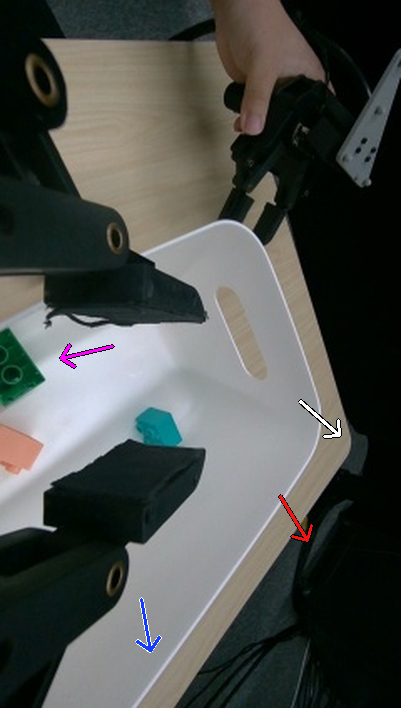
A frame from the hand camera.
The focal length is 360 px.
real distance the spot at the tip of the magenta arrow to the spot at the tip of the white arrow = 46.1 centimetres
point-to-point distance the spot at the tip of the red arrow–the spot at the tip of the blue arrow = 157.5 centimetres
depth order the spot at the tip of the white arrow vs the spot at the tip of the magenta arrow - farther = the spot at the tip of the white arrow
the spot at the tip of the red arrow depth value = 154.5 centimetres
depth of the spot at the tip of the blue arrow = 19.1 centimetres
